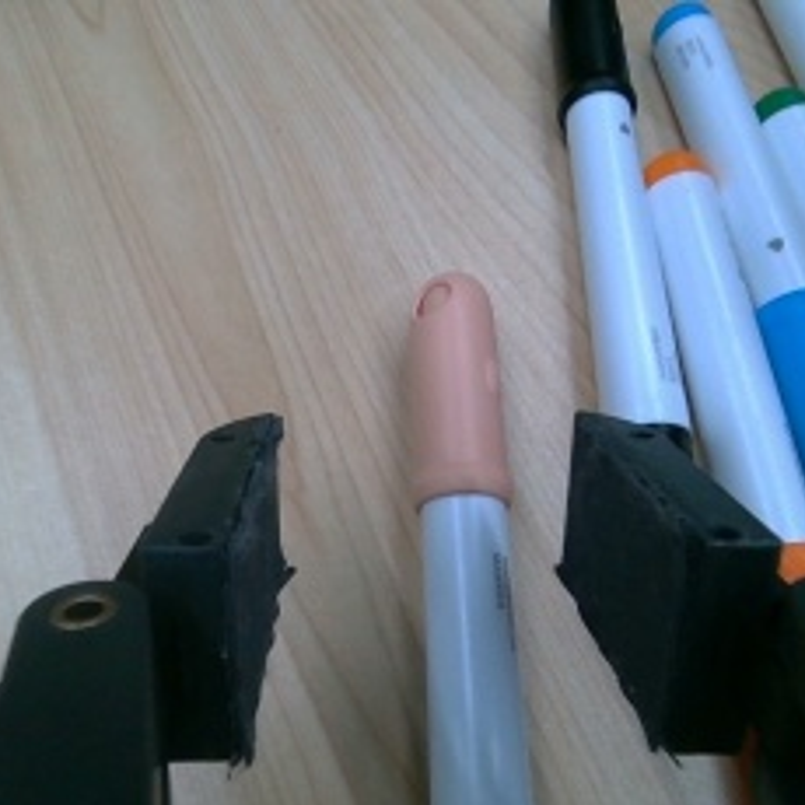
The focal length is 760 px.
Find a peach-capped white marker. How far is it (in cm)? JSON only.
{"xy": [460, 526], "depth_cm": 12.4}
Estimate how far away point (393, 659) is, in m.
0.13
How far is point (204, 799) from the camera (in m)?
0.12
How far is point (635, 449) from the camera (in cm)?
8.4
